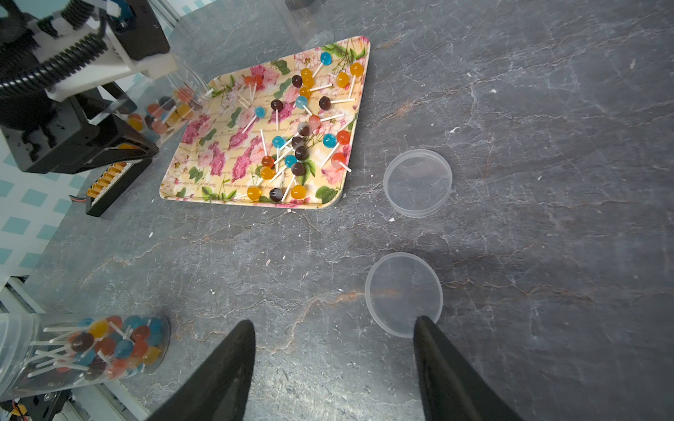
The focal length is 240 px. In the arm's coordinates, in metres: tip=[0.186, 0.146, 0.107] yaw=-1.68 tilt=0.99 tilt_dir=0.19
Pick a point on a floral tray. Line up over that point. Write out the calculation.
Floral tray: pixel (205, 174)
Spot straight below the gripper: (387, 335)
Offset right in the picture ≈ -0.240 m
Offset up in the picture ≈ 0.187 m
Picture right, in the arm's axes = (cos(yaw), sin(yaw)) = (cos(-1.68), sin(-1.68)) = (-0.109, -0.994)
Picture up, in the arm's axes = (-sin(yaw), cos(yaw)) = (0.994, -0.109)
Move = offset right × picture right + offset up × picture up = -0.240 × (-0.109, -0.994) + 0.187 × (0.994, -0.109) = (0.212, 0.218) m
Goal = tip + move = (0.186, 0.146) + (0.212, 0.218) = (0.398, 0.364) m
Length of the move = √(0.212² + 0.218²) = 0.304 m
Lined up before moving (within 0.02 m)? 0.304 ≥ 0.02, so no
